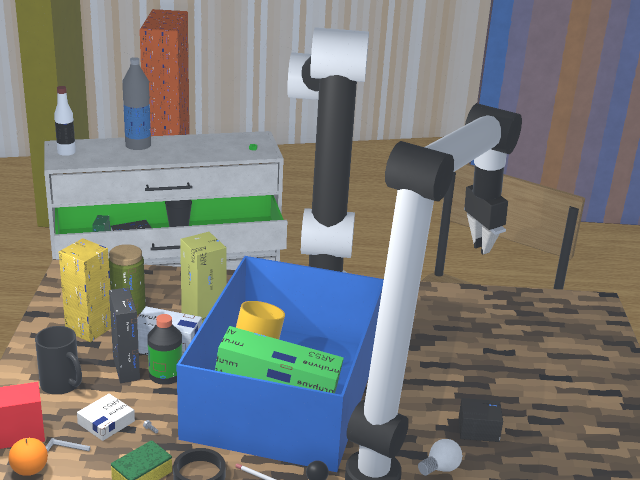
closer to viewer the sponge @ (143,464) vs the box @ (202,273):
The sponge.
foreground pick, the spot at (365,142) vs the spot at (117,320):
The spot at (117,320).
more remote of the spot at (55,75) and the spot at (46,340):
The spot at (55,75).
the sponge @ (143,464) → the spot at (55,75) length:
249 centimeters.
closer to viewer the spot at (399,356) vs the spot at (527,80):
The spot at (399,356).
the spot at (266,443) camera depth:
179 centimeters.
